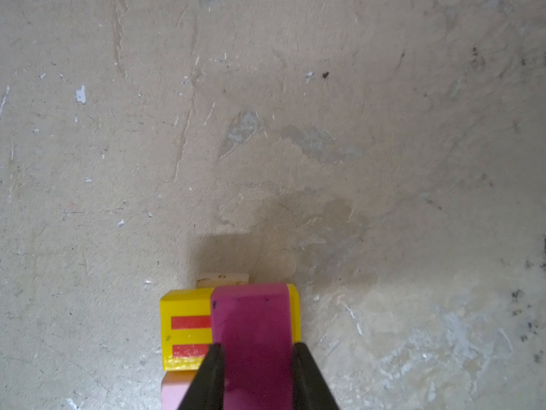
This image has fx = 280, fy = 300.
Does the yellow block located at <186, 311> need moving right or left to be centred horizontally in the frame? right
Is the magenta block located at <255, 329> located at a straight-line distance of at most 30 millimetres from the gripper's fingertips? yes
